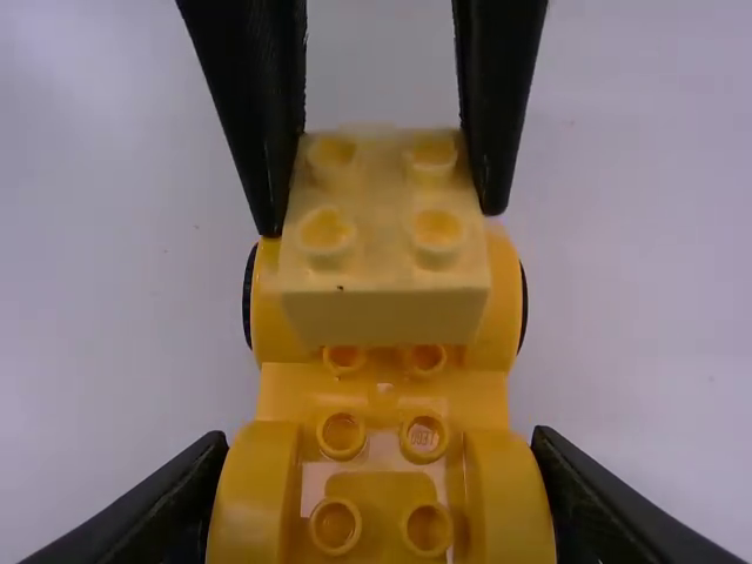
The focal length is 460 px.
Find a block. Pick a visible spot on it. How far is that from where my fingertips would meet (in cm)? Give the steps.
Where the fingertips would meet: at (380, 456), depth ≈ 9.5 cm
Block: at (384, 259), depth ≈ 7.2 cm
Forward = object depth - fingertip depth = 7.2 - 9.5 = -2.3 cm
Right of the fingertips ≈ 0.0 cm
Down from the fingertips ≈ -3.9 cm
Straight-line distance = sqrt(forward^2 + right^2 + down^2) = sqrt((-2.3)^2 + 0.0^2 + (-3.9)^2) = 4.5 cm
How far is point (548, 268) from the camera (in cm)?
13.3
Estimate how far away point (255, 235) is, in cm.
13.4
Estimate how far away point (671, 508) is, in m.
0.105
